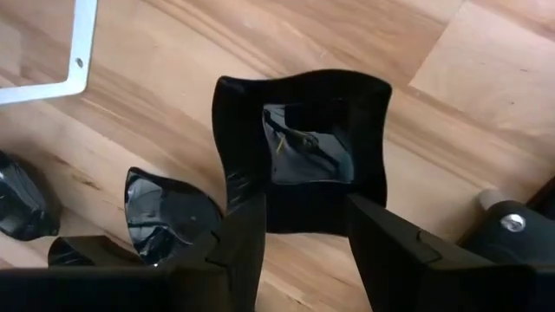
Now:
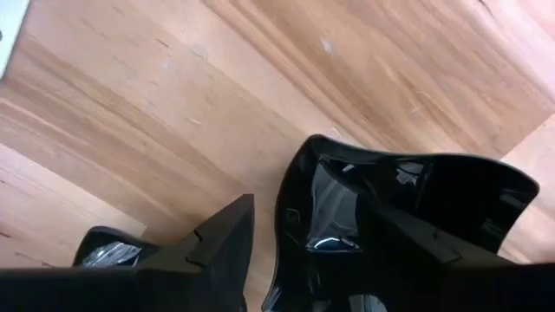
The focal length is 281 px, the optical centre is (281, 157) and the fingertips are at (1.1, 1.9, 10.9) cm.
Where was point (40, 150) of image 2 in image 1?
[108, 129]
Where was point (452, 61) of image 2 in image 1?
[340, 11]
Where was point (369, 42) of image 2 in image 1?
[276, 13]
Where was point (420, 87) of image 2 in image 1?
[318, 35]
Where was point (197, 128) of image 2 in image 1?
[184, 99]
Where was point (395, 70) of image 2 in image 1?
[298, 29]
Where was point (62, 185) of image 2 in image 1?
[119, 150]
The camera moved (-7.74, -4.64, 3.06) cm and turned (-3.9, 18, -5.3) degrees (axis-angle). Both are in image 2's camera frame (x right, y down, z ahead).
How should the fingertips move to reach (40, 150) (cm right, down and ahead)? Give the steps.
Same point in image 1: (108, 129)
Lens distortion: small
Without the rotation = (108, 129) rotated by (3.9, -18, 5.3) degrees = (-47, 71)
Shift in x = -47 − 40 = -87 px
Pixels from centre = -47 − 281 = -328 px
Depth = (focal length × move right − pixels from centre × move ahead) / shift = (281 × (-7.74) − (-328) × 3.06) / (-87) = (-2174.94 − (-1003.68)) / (-87) = -1171.26 / (-87) = 13.5 cm
Right of the camera ≈ -11.8 cm
Down from the camera ≈ -0.3 cm
From the fingertips = (right, down, depth) − fingertips = (-11.8, -0.3, 13.5) − (1.1, 1.9, 10.9) = (-12.9, -2.2, 2.6) cm
Between the fingers? no
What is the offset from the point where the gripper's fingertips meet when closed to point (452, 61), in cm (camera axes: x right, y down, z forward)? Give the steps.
Same point in image 1: (340, 11)
Lens distortion: small
Without the rotation = (340, 11) rotated by (3.9, -18, 5.3) degrees = (266, -8)
Shift in x = 266 − 452 = -186 px
Pixels from centre = 266 − 281 = -15 px
Depth = (focal length × move right − pixels from centre × move ahead) / shift = (281 × (-7.74) − (-15) × 3.06) / (-186) = (-2174.94 − (-45.9)) / (-186) = -2129.04 / (-186) = 11.4 cm
Right of the camera = (x − centre x) × depth / focal length = (452 − 281) × 11.4 / 281 = 6.9 cm
Down from the camera = (y − centre y) × depth / focal length = (61 − 157) × 11.4 / 281 = -3.9 cm
From the fingertips = (right, down, depth) − fingertips = (6.9, -3.9, 11.4) − (1.1, 1.9, 10.9) = (5.8, -5.8, 0.5) cm
Between the fingers? no
